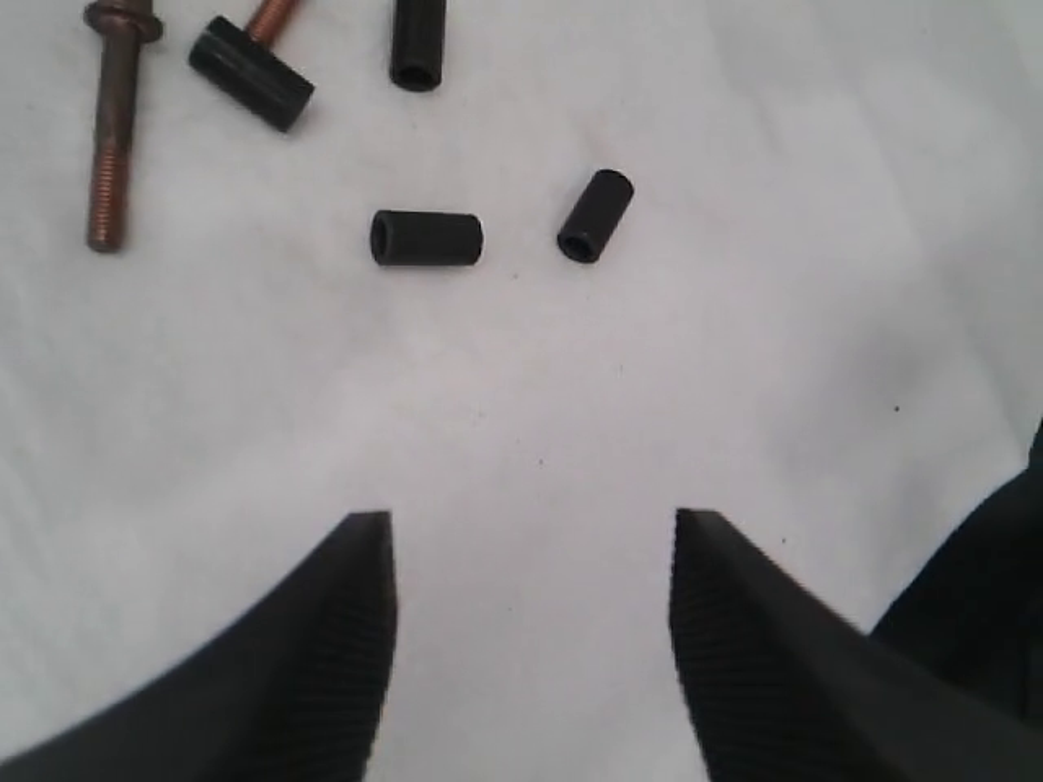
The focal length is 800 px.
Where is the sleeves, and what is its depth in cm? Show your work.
Location: (426, 240)
Endpoints: (370, 238), (483, 238)
Apparent span = 483 - 370 = 113 px
Actual span ≈ 3.7 cm
Distance from the camera = focal length · actual span / apparent span = 800 · 3.7 / 113 = 26.2 cm
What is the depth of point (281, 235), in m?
0.25
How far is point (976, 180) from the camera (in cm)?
45.0
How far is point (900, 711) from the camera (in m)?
0.07
